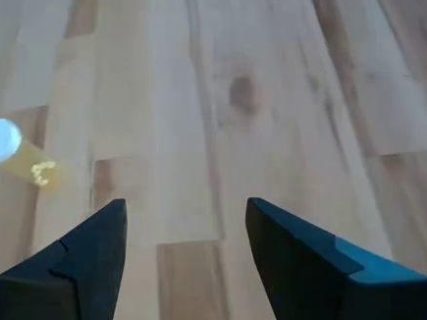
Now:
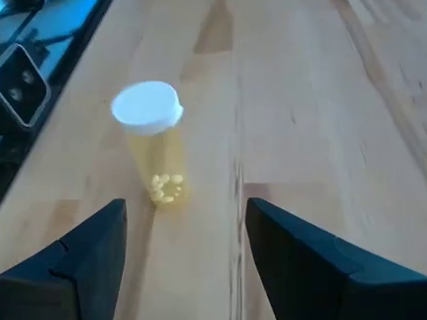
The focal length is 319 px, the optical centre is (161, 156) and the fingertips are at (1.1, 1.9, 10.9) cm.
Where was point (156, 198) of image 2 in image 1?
[37, 182]
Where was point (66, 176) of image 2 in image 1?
out of view
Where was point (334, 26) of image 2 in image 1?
out of view
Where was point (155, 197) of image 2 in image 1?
[36, 181]
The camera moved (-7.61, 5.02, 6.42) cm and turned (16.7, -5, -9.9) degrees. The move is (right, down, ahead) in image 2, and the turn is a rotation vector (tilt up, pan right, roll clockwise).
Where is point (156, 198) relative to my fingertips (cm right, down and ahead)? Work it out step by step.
Same point in image 1: (37, 182)
Lens distortion: small
With the camera's turn undone = (37, 182) rotated by (-16.7, 5, 9.9) degrees = (51, 257)
Parallax in x = 51 - 156 = -105 px
Pixels from centre = 51 - 161 = -110 px
Depth = (focal length · move right - pixels from centre · move ahead) / parallax = (319 · (-7.61) - (-110) · 6.42) / (-105) = (-2427.59 - (-706.2)) / (-105) = -1721.39 / (-105) = 16.4 cm
Right of the camera = (x - centre x) · depth / focal length = (156 - 161) · 16.4 / 319 = -0.3 cm
Down from the camera = (y - centre y) · depth / focal length = (198 - 156) · 16.4 / 319 = 2.2 cm
Offset = (right, down, depth) - fingertips = (-0.3, 2.2, 16.4) - (1.1, 1.9, 10.9) = (-1.4, 0.3, 5.5) cm
Between the fingers? no
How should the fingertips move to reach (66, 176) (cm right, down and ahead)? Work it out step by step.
Same point in image 1: out of view, so can't triangulate
Depth ≈ 19.1 cm
Right of the camera = (x - centre x) · depth / focal length = (66 - 161) · 19.1 / 319 = -5.7 cm
Down from the camera = (y - centre y) · depth / focal length = (176 - 156) · 19.1 / 319 = 1.2 cm
Offset = (right, down, depth) - fingertips = (-5.7, 1.2, 19.1) - (1.1, 1.9, 10.9) = (-6.8, -0.7, 8.2) cm
Between the fingers? no
